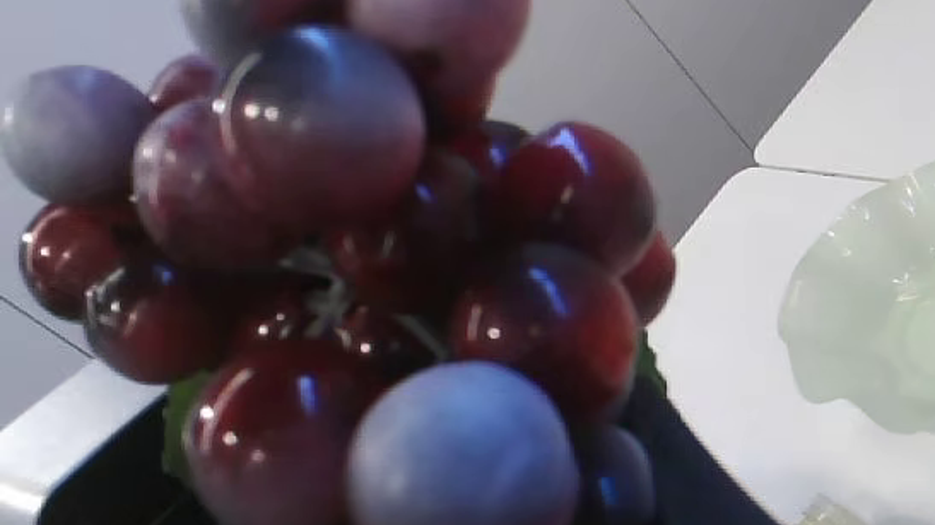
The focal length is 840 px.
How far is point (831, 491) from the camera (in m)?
0.56
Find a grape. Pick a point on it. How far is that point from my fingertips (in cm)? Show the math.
Where the fingertips would meet: at (542, 401), depth ≈ 12.1 cm
Grape: at (462, 455), depth ≈ 6.3 cm
Forward = object depth − fingertip depth = 6.3 − 12.1 = -5.8 cm
Right of the fingertips ≈ -0.5 cm
Down from the fingertips ≈ -0.8 cm
Straight-line distance = √(forward² + right² + down²) = √((-5.8)² + (-0.5)² + (-0.8)²) = 5.9 cm
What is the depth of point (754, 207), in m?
0.84
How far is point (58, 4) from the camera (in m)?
0.94
